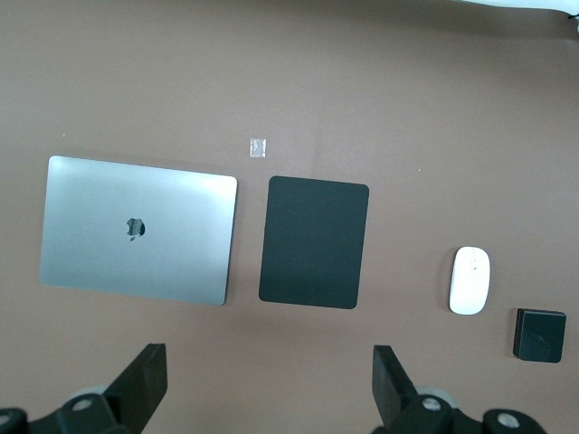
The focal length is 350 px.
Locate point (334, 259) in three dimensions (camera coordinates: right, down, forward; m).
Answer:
(0.069, 0.063, 0.576)

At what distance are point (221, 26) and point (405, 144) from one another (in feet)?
1.148

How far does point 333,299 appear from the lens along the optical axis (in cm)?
58.1

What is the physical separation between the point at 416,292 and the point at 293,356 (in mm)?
232

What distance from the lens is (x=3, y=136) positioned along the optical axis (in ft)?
1.838

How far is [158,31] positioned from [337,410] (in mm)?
690

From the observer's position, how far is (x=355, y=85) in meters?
0.561

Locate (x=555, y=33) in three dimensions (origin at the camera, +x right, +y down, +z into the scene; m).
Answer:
(0.422, -0.302, 0.559)

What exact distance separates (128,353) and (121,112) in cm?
39.8

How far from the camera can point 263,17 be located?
1.815 ft

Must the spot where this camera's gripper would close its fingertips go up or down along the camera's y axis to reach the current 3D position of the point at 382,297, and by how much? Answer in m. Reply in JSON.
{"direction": "down", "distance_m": 0.064}

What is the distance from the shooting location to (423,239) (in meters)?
0.578

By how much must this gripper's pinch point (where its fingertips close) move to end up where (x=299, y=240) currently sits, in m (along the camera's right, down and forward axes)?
(0.023, -0.031, 0.410)

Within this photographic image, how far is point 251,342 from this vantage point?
22.98 inches

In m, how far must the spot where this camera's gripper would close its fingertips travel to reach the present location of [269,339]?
0.442

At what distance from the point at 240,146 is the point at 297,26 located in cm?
21.0

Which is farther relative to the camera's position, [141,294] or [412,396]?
[141,294]

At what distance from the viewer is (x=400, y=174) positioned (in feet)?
1.872

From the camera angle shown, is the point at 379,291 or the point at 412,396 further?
the point at 379,291

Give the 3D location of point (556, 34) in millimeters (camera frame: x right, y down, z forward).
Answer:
(424, -299, 559)

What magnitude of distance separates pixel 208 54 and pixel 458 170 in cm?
44.5

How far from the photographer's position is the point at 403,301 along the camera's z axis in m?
0.583

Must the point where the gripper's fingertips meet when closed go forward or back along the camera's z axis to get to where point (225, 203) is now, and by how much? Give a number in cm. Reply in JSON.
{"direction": "forward", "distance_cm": 39.7}

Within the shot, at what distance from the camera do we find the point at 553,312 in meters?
0.586
